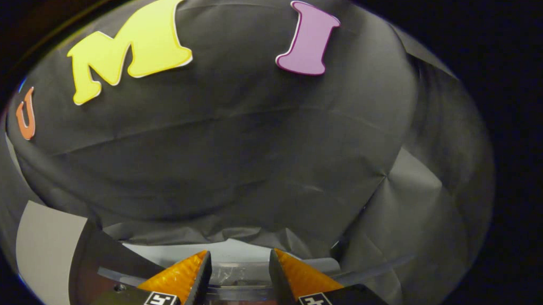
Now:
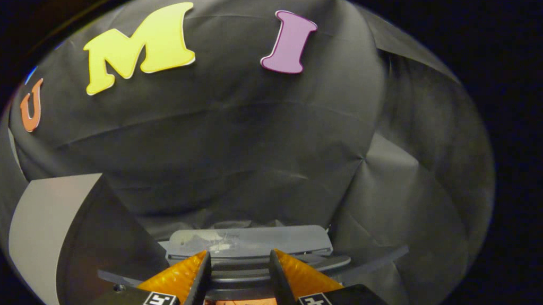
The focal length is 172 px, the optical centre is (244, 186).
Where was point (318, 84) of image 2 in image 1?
[341, 89]
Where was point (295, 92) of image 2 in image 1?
[315, 97]
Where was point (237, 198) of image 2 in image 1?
[246, 208]
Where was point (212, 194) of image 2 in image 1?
[220, 204]
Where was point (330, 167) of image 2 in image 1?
[348, 182]
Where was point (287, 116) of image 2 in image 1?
[305, 125]
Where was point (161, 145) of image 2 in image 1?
[161, 156]
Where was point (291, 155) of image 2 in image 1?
[307, 167]
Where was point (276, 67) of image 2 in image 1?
[294, 66]
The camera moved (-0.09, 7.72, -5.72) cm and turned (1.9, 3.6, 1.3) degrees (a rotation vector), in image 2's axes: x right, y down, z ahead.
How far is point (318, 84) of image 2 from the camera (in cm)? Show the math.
In image 1: (341, 89)
Lens distortion: too large to triangulate
Depth ≈ 40.3 cm
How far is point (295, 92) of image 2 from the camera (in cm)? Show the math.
In image 1: (315, 97)
Lens distortion: too large to triangulate
Depth ≈ 43.7 cm
